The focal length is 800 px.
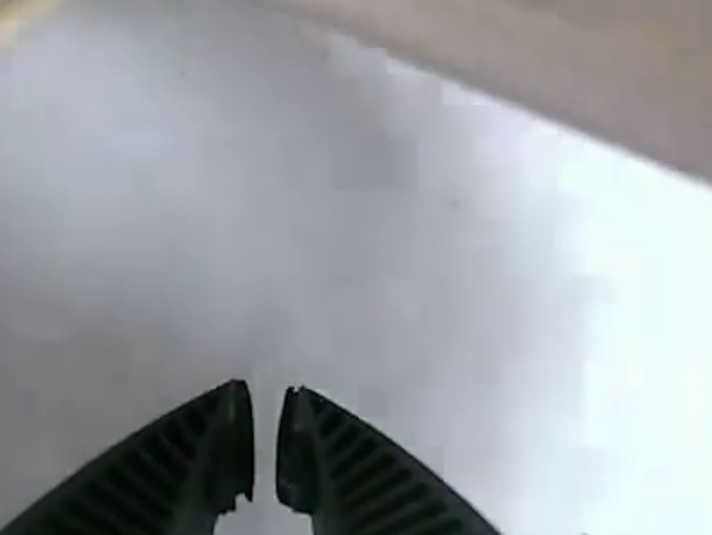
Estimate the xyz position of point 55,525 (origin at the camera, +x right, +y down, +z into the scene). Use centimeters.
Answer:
(-3.5, 3.0, 9.2)

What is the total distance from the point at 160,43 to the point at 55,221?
39 millimetres

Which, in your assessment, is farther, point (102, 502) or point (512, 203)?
point (512, 203)

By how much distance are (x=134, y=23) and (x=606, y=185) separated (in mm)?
97

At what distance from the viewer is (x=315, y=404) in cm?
12.5

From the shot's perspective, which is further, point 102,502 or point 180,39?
point 180,39

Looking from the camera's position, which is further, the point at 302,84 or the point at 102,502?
the point at 302,84

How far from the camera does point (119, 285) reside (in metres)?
0.145

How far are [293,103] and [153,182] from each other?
0.031 m

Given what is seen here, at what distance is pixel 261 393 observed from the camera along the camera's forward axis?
0.151m

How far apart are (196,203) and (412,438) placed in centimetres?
6.1

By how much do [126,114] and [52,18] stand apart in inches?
0.87

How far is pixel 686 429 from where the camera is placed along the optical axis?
168mm

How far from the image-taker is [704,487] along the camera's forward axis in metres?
0.169

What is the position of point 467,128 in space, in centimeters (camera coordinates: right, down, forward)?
(2.2, -2.7, 16.1)

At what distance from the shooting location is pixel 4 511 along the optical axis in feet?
0.456

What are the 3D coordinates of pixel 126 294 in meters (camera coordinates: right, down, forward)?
(-0.042, 0.005, 0.146)

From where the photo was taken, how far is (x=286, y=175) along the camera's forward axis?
153mm

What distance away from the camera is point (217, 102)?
151mm

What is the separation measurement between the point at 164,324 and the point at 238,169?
0.106ft

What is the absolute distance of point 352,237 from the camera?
0.511 feet
